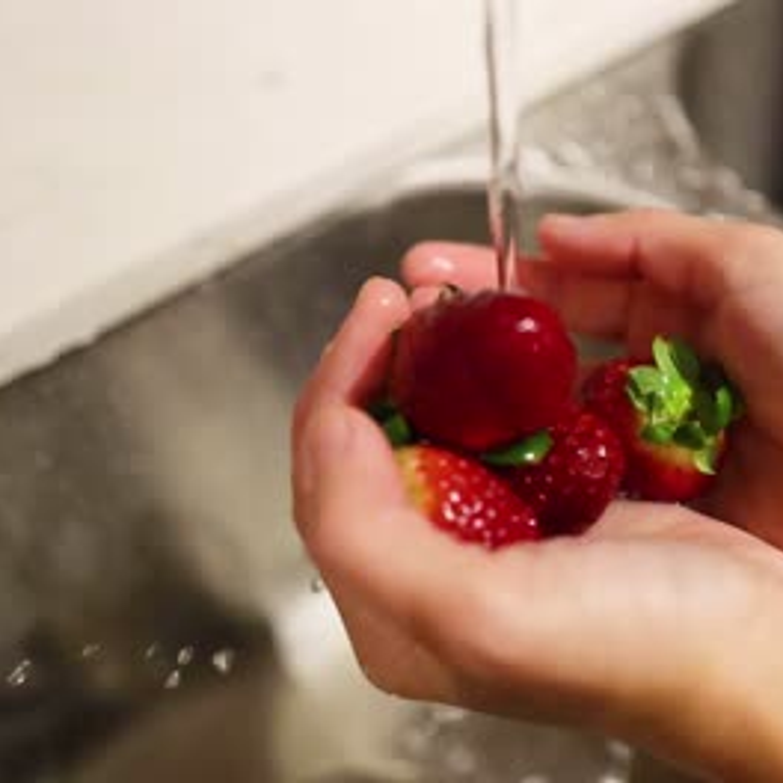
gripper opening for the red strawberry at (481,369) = 3.7 centimetres
